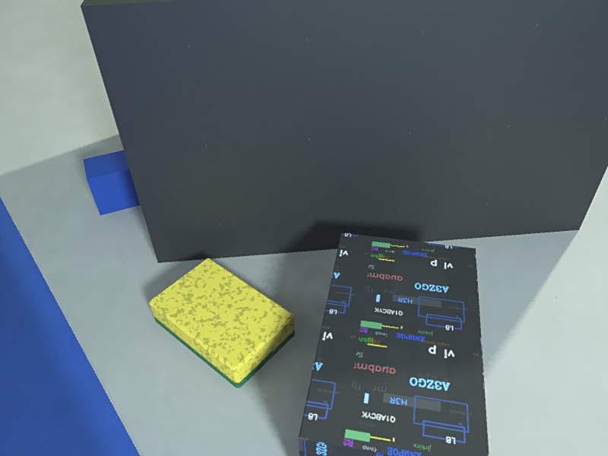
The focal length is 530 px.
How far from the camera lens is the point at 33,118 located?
2.124 feet

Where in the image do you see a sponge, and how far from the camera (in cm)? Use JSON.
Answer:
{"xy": [223, 321], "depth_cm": 38.1}

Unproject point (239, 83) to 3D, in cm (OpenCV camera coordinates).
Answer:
(-4.4, -9.7, 35.4)

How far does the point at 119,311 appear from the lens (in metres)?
0.421

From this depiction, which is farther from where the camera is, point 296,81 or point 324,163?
point 324,163

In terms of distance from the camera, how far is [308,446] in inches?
11.03

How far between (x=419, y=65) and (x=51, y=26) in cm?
74.2

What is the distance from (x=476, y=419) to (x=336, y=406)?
0.247 feet

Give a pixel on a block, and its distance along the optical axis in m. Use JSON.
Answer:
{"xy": [111, 182], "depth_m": 0.491}

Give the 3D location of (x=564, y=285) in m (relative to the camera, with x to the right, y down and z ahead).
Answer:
(0.213, 0.047, 0.431)

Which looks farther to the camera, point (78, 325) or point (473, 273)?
point (78, 325)

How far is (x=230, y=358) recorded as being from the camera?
358mm

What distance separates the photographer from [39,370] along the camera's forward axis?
1.089m

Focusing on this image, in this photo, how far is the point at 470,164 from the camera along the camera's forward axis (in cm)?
41.7

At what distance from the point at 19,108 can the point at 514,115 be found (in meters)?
0.591

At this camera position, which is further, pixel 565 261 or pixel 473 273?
pixel 565 261

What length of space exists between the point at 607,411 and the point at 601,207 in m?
0.223

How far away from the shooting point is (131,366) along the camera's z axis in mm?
383

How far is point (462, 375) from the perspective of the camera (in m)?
0.301
